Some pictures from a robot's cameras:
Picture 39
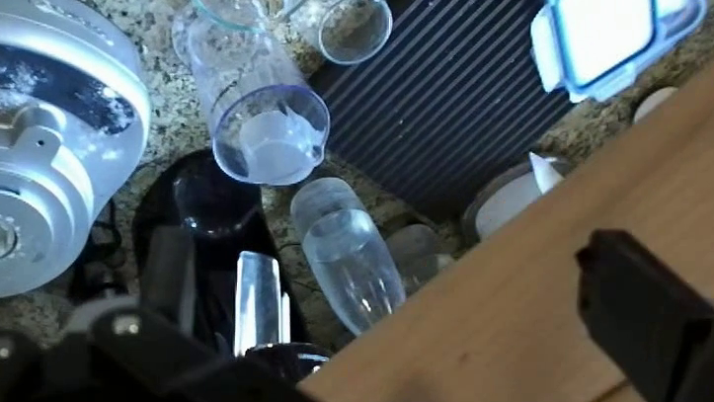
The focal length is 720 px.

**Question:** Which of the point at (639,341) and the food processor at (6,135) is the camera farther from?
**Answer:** The food processor at (6,135) is deeper.

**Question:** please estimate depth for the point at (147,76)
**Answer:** It's 70.3 centimetres away.

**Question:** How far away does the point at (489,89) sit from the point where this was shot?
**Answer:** Its depth is about 85.7 centimetres.

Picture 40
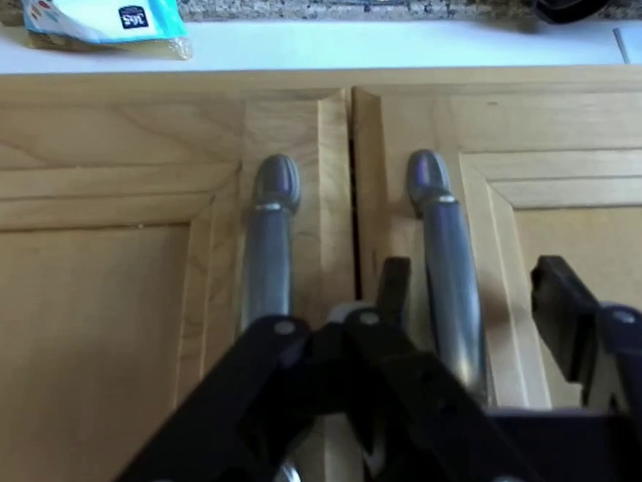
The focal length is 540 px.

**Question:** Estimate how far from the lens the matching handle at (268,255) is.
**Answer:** Depth: 15.5 centimetres.

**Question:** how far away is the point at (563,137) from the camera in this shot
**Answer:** Roughly 20.0 centimetres from the viewpoint.

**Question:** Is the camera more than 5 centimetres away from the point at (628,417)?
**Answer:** Yes.

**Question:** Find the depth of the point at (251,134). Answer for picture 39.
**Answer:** Looks like 58.0 centimetres.

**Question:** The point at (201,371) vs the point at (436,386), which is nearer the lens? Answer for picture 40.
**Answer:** Should be the point at (436,386).

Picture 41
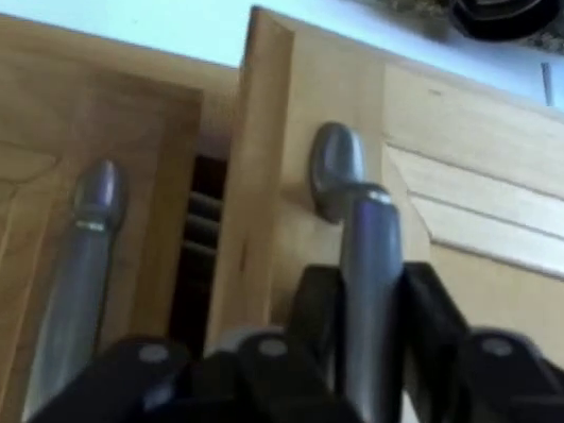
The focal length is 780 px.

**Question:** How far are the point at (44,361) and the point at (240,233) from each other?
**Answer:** Just about 5.3 centimetres.

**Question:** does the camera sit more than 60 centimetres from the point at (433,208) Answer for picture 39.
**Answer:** Yes.

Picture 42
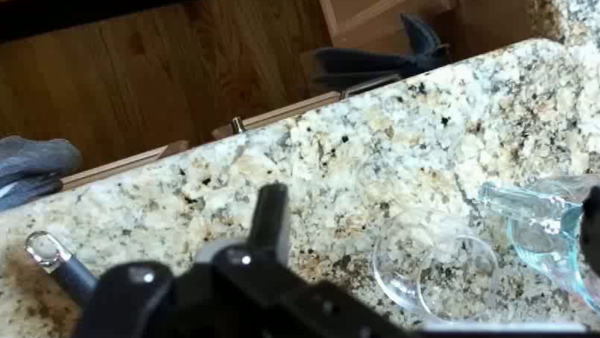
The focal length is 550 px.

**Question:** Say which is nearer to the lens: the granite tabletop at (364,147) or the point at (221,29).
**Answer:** The granite tabletop at (364,147) is closest.

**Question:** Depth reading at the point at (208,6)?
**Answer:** Looks like 136.2 centimetres.

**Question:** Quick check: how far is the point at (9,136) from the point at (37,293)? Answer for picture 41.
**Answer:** Estimated: 5.1 centimetres.

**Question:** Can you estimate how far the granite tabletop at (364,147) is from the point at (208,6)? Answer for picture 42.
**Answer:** I'd say 101.2 centimetres.

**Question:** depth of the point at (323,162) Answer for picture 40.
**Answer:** 19.6 centimetres, roughly.

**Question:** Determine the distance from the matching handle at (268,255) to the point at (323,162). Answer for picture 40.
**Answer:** Around 5.5 centimetres.

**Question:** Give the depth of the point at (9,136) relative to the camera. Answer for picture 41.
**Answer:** That's 22.1 centimetres.

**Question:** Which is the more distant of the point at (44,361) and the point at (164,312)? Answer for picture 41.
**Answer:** That's the point at (164,312).

